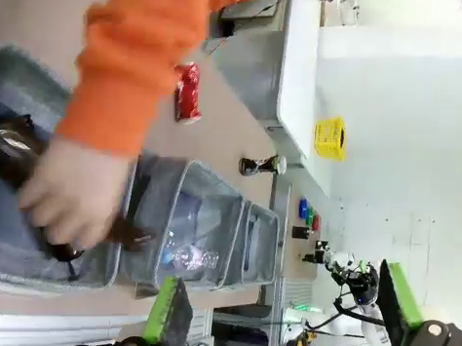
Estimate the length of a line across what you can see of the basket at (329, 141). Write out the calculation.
Actual size ≈ 29.8 cm
Edge pixels: (329, 119), (329, 158)
Size in pixels = 158 − 119 = 39 px
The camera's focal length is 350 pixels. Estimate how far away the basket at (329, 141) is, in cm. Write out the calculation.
Depth = focal length × actual size ÷ size in pixels = 350 × 29.8 ÷ 39 = 267.4 cm
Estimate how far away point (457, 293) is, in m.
3.101
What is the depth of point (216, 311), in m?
2.242
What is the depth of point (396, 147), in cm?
344.5
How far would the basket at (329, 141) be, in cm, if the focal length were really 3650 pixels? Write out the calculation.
Depth = focal length × actual size ÷ size in pixels = 3650 × 29.8 ÷ 39 = 2789.0 cm
